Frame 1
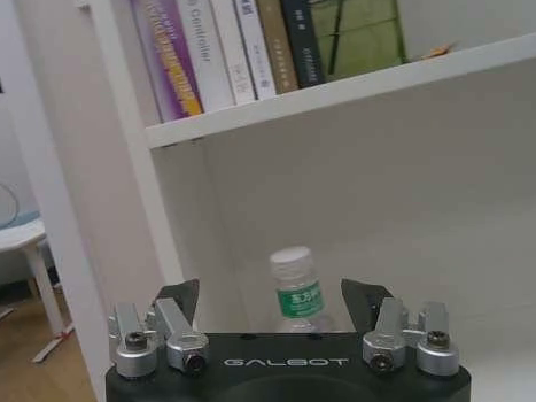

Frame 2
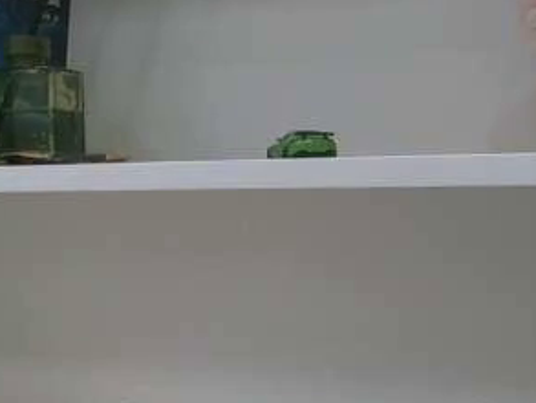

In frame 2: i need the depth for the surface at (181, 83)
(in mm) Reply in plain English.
Approximately 717 millimetres.

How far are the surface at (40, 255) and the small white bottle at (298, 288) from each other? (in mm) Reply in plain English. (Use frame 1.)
That's roughly 2736 millimetres.

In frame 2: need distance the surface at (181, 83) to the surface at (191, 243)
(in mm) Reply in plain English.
About 157 millimetres, straight-line.

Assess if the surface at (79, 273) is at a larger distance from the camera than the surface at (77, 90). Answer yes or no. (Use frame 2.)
yes

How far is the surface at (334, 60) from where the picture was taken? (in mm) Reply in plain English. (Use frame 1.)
469 millimetres or so.

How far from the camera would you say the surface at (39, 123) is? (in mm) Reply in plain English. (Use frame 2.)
Maybe 623 millimetres.

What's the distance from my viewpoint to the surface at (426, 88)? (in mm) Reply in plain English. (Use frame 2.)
644 millimetres from the camera.

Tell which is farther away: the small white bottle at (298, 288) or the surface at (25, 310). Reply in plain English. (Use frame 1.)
I'd go with the surface at (25, 310).

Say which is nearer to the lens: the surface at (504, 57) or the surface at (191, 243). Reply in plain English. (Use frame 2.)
Should be the surface at (504, 57).

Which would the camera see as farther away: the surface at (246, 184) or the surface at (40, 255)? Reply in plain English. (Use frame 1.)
It would be the surface at (40, 255).

